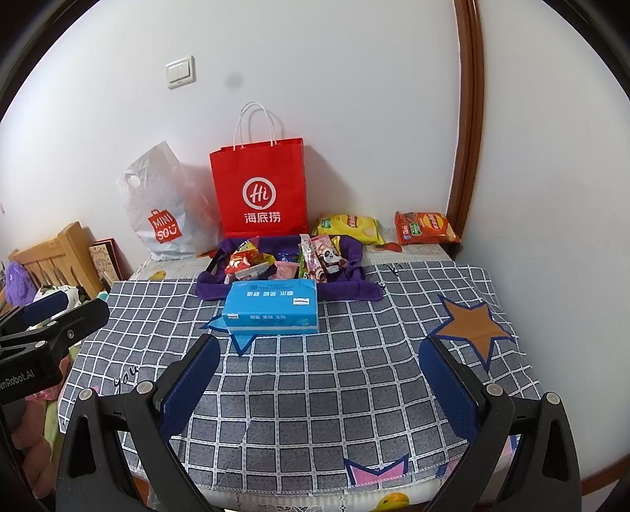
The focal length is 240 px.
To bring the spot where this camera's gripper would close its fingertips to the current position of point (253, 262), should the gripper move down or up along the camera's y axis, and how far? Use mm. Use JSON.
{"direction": "up", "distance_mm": 47}

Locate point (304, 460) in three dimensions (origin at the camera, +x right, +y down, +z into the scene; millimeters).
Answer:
(-19, 234, 226)

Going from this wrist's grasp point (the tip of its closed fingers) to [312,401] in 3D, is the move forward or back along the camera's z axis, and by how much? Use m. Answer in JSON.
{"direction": "forward", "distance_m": 0.161}

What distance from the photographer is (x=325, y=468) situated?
217 millimetres

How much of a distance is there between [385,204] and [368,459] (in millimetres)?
657

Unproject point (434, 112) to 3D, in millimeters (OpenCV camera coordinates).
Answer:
(323, -439, 528)

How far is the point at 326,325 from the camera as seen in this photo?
41.6cm

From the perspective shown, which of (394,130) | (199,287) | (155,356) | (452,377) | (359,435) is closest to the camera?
(452,377)

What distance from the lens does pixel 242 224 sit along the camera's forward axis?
612 millimetres

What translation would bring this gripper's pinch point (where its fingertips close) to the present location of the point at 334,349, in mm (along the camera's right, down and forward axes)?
(21, 95, 242)

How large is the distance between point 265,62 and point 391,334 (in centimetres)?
69.1

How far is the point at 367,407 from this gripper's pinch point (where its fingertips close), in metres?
0.224

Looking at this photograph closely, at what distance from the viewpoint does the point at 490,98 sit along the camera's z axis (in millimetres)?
408

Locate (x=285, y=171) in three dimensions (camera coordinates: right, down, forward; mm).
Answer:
(-80, -225, 529)

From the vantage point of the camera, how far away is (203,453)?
218mm

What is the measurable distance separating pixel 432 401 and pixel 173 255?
2.298 ft

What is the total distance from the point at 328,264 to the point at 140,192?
0.497m

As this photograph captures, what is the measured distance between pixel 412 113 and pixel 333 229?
1.328 ft

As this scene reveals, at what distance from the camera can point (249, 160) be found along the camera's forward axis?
1.682 ft

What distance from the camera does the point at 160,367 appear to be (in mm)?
313

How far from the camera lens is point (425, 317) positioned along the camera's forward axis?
0.414 meters

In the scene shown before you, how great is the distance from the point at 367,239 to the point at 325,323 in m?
0.296

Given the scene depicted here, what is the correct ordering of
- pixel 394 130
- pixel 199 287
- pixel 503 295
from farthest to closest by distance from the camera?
1. pixel 394 130
2. pixel 503 295
3. pixel 199 287

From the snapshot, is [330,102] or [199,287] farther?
[330,102]

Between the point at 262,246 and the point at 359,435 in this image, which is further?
the point at 262,246

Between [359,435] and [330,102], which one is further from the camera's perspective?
[330,102]

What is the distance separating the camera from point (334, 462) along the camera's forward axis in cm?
22.3
